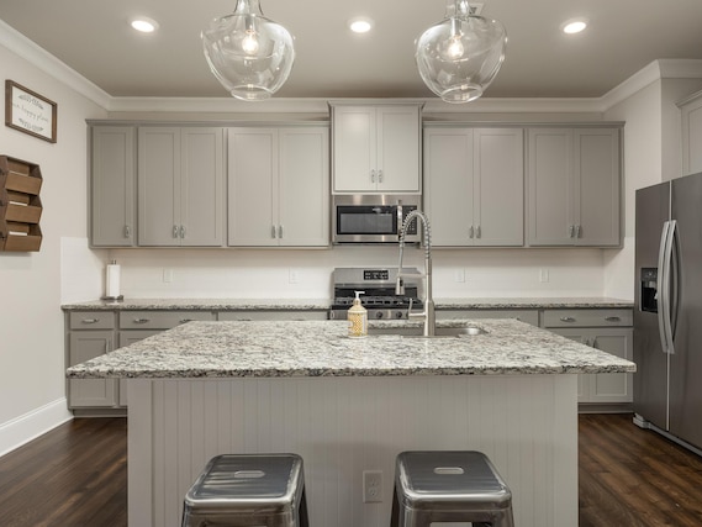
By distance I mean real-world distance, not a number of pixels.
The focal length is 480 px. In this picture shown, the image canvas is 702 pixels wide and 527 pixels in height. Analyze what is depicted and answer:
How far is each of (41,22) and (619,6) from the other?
353 centimetres

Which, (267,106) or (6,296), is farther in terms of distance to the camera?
(267,106)

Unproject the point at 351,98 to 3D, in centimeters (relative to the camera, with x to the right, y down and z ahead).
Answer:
(0, -147, 426)

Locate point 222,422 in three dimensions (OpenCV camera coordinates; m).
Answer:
(-0.47, 0.58, 1.76)

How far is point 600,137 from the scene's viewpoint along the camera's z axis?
160 inches

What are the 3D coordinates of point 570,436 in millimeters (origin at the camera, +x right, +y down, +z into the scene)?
(815, 641, 1752)

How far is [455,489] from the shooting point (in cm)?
128

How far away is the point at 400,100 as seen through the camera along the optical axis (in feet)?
13.1

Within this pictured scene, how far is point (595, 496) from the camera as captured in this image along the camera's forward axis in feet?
7.95

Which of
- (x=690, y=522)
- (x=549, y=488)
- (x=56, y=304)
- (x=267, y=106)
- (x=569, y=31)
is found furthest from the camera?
(x=267, y=106)

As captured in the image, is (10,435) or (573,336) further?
(573,336)

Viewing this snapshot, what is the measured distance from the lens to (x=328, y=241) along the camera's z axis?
13.4 feet

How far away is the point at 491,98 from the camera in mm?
4278

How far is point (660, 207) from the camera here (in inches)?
125

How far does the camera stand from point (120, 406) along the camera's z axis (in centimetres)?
375

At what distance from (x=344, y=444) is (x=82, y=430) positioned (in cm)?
267

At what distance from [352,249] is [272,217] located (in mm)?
780

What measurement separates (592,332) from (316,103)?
304cm

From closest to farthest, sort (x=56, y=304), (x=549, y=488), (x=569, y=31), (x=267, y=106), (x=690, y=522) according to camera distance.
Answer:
(x=549, y=488) < (x=690, y=522) < (x=569, y=31) < (x=56, y=304) < (x=267, y=106)

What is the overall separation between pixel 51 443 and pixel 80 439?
6.8 inches

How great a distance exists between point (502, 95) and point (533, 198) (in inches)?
38.3

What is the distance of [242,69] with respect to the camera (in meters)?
1.62
